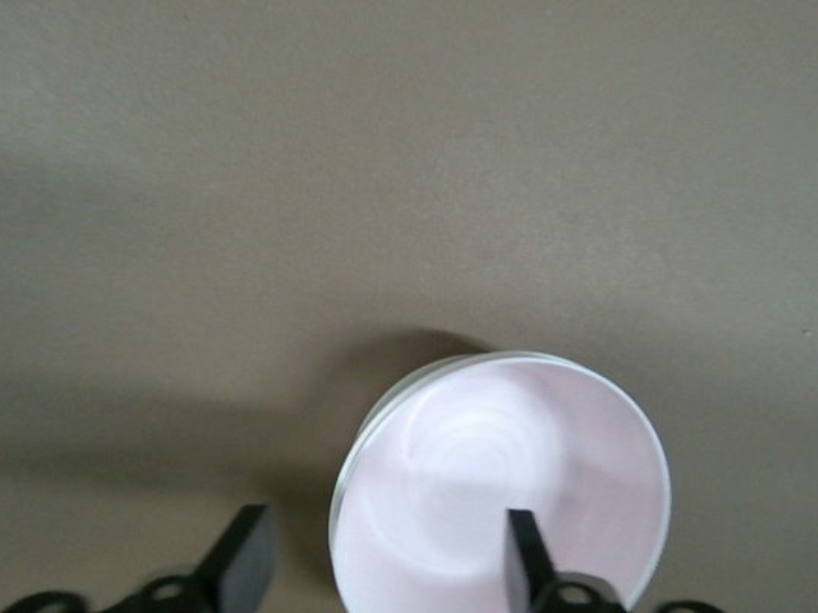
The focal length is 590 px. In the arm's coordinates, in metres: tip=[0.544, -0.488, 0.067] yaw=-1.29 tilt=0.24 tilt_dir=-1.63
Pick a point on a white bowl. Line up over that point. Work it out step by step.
White bowl: pixel (478, 435)
Going straight down, the gripper lands at: (365, 488)
Gap right in the image ≈ 0.044 m
Gap up in the image ≈ 0.014 m
Image right, in the arm's axes = (cos(yaw), sin(yaw)) = (cos(-1.29), sin(-1.29)) = (0.277, -0.961)
Image up, in the arm's axes = (-sin(yaw), cos(yaw)) = (0.961, 0.277)
Move = gap right * image right + gap up * image up = 0.044 * (0.277, -0.961) + 0.014 * (0.961, 0.277) = (0.026, -0.038) m
New position = tip + move = (0.544, -0.488) + (0.026, -0.038) = (0.570, -0.526) m
Length of the move = sqrt(0.026^2 + (-0.038)^2) = 0.046 m
Lined up before the move (within 0.02 m)? 0.046 >= 0.02, so no
